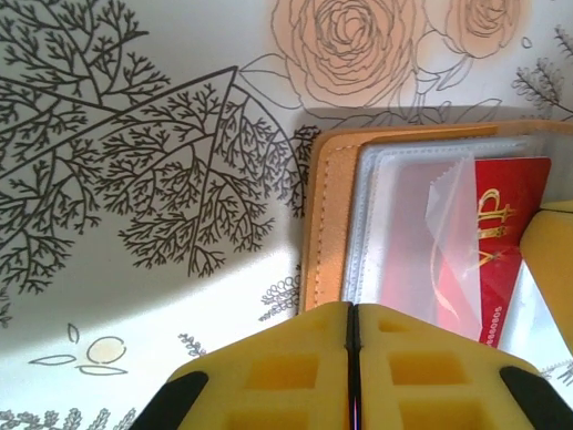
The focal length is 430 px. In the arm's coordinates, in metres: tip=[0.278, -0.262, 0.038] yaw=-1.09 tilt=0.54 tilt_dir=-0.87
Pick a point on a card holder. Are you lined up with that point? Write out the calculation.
Card holder: pixel (321, 231)
Going straight down, the gripper lands at: (314, 279)
Offset right in the picture ~ 0.002 m
Offset up in the picture ~ 0.013 m
Picture right, in the arm's axes = (cos(yaw), sin(yaw)) = (cos(-1.09), sin(-1.09)) = (0.462, -0.887)
Picture up, in the arm's axes = (-sin(yaw), cos(yaw)) = (0.887, 0.462)
Move = offset right * picture right + offset up * picture up = 0.002 * (0.462, -0.887) + 0.013 * (0.887, 0.462) = (0.012, 0.004) m
New position = tip + move = (0.278, -0.262) + (0.012, 0.004) = (0.290, -0.258) m
Distance to move = sqrt(0.012**2 + 0.004**2) = 0.013 m
Lined up (within 0.02 m)? 0.013 < 0.02, so yes
